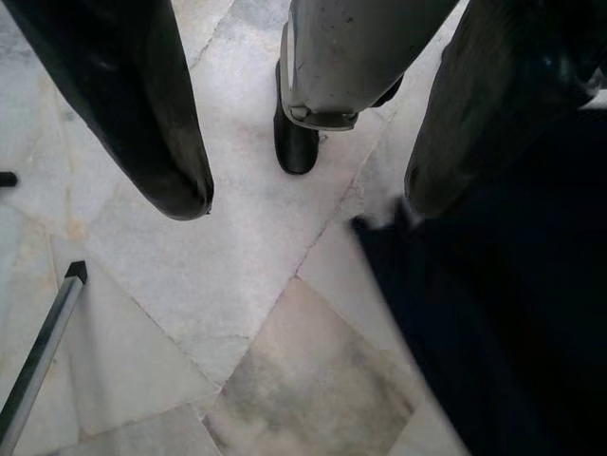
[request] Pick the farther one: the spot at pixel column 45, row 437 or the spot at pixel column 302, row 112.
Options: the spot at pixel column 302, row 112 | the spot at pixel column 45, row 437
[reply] the spot at pixel column 45, row 437
